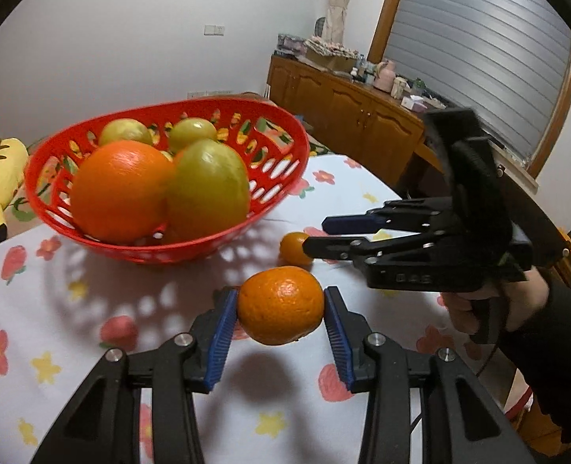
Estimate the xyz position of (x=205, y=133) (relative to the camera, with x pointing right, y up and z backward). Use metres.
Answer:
(-0.084, 0.104, -0.231)

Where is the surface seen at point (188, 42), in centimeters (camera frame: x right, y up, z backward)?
(-74.0, 145.0, -132.7)

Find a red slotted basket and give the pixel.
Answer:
[284, 134]

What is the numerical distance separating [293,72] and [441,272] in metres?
2.052

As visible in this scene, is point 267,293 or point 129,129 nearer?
point 267,293

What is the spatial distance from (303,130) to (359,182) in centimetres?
19.8

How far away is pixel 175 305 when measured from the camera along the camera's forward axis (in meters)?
0.174

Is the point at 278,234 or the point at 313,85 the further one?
the point at 313,85

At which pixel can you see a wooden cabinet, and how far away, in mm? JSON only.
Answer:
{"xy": [343, 106], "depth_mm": 1444}

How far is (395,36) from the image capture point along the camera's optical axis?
1.275 meters

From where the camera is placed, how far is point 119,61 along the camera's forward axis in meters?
1.108

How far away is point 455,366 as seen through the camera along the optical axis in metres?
0.056

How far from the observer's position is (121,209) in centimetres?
13.0

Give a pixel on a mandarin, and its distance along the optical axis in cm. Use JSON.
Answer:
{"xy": [280, 311], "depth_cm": 10.0}

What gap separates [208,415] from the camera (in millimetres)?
123

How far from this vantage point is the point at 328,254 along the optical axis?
0.180 meters

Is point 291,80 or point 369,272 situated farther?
point 291,80

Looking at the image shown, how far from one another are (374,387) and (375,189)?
0.348 metres

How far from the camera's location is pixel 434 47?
1.093 meters

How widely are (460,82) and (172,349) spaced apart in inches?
74.79
